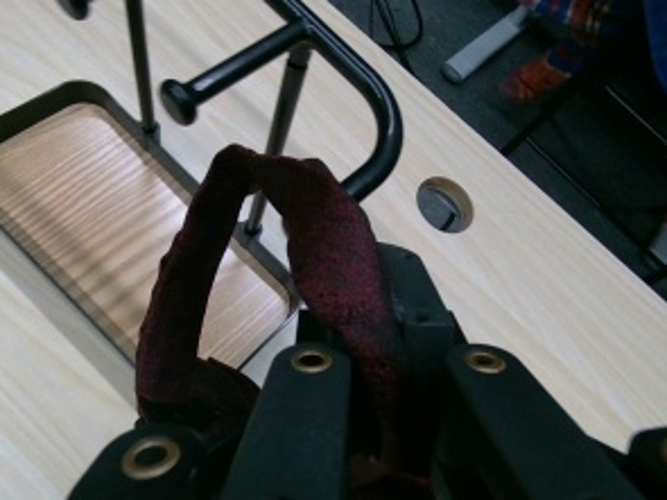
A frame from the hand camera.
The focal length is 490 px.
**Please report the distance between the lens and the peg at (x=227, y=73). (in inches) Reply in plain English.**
Depth: 5.3 inches.

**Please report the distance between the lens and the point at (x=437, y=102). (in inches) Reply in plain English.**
Depth: 16.8 inches.

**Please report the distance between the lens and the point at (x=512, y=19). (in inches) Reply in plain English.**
Depth: 59.6 inches.

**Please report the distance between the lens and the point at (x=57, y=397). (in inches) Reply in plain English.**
Depth: 10.1 inches.

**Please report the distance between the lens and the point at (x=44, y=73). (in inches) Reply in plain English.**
Depth: 12.9 inches.

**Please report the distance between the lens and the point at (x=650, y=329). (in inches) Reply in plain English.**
Depth: 15.6 inches.

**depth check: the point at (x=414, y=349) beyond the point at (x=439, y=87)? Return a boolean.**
False

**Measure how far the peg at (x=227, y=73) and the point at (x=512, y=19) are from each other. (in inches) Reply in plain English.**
They're about 64.4 inches apart.

